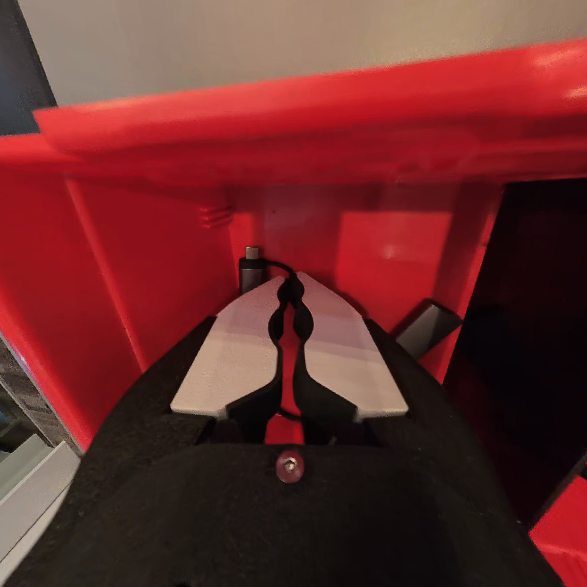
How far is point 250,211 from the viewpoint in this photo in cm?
13.7

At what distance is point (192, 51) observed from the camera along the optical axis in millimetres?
111

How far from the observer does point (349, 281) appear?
14.4cm

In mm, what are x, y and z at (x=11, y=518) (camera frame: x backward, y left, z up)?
(-1893, 2168, -1733)

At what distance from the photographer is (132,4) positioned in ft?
0.353

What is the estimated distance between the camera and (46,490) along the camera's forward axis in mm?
2114

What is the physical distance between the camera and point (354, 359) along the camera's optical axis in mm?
78

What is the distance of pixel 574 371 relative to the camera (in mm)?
69

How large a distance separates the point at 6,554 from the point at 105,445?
3.420 meters

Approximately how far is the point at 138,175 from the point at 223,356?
2.36 inches

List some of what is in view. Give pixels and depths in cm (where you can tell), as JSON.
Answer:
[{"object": "thin black cord", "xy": [278, 264]}, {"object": "grey USB-C plug", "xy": [251, 270], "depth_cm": 13.9}, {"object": "grey block", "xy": [429, 327], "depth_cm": 13.5}, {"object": "red plastic bin", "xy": [127, 270], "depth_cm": 8.4}]

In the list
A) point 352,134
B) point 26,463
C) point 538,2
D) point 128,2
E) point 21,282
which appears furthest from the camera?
point 26,463

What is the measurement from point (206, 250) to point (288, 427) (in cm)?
14.9

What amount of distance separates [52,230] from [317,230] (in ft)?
0.344

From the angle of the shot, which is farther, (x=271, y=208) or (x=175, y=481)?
(x=271, y=208)

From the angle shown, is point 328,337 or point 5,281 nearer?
point 5,281

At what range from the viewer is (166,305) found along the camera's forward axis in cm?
10.4

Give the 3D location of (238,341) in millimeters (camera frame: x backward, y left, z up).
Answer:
(-84, 19, -16)
